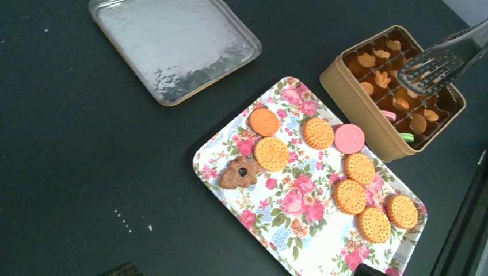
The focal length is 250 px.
(1) Before I do anything, I need to know how wide the pink cookie at 348,134 is. Round it.
Solution: 4 cm
(2) Before I do anything, I need to know how wide the orange swirl cookie at 271,154 is. Round it.
Solution: 5 cm
(3) I'd like the distance from the camera to the floral tray at 285,209. Round it.
Solution: 32 cm
(4) Say how far the pink cookie at 348,134 is from the floral tray at 285,209. Round it.
Solution: 15 cm
